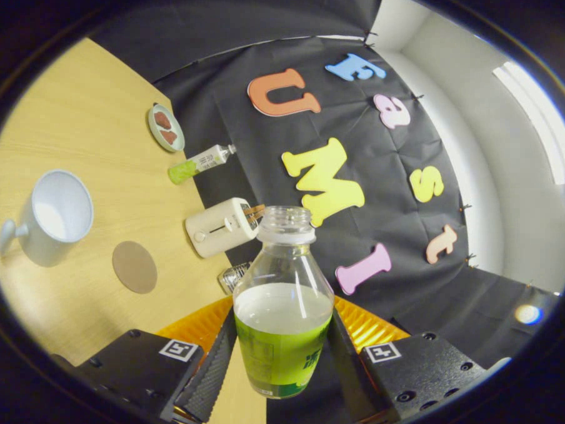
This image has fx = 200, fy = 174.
At what distance from the camera does the coaster at x=134, y=266 appear, in cm? A rough figure will do. Use a full sentence. The coaster at x=134, y=266 appears at a camera distance of 28 cm.
Guess how far point x=350, y=157 is from the lens. Give it in cm. A rough figure will do. Use a full sentence. Relative to the camera, point x=350, y=157 sits at a depth of 81 cm.
quick q: the bottle at x=283, y=301 farther from cam than point x=177, y=209? (Y/N) N.
State how much farther from the camera point x=259, y=90 is than point x=244, y=336. Give it in cm. A rough figure will do. Use a full sentence. Compared with point x=244, y=336, point x=259, y=90 is farther from the lens by 64 cm.
Depth reading at point x=274, y=343, in cm? A rough figure will do. Use a full sentence. The range from the camera to point x=274, y=343 is 9 cm.
How far is the bottle at x=283, y=301 to the coaster at x=134, y=266, in cm? A rough figure will do. Use a full sentence. The real-world distance between the bottle at x=283, y=301 and the coaster at x=134, y=266 is approximately 34 cm.
What is the distance between the camera and point x=415, y=270, in cm? A rough figure will do. Use a full sentence. Seen from the camera, point x=415, y=270 lies at a depth of 86 cm.
